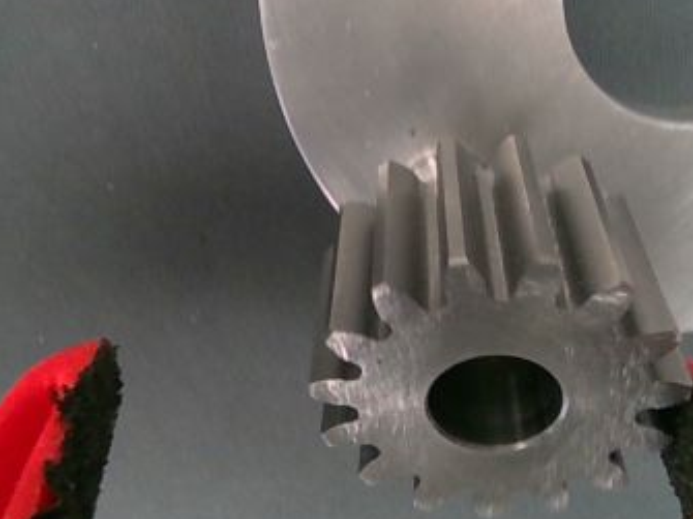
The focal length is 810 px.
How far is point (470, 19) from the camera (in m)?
0.114
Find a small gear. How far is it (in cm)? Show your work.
Position in the image: (499, 348)
Endpoints: (310, 392), (651, 270)
Span in the image = √((651 - 310)² + (392 - 270)²) = 362 px
Physical span ≈ 3.9 cm
Distance from the camera = focal length × physical span / span in the image = 810 × 3.9 / 362 = 8.7 cm
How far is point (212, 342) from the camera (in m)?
0.148
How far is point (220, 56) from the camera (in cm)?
12.0
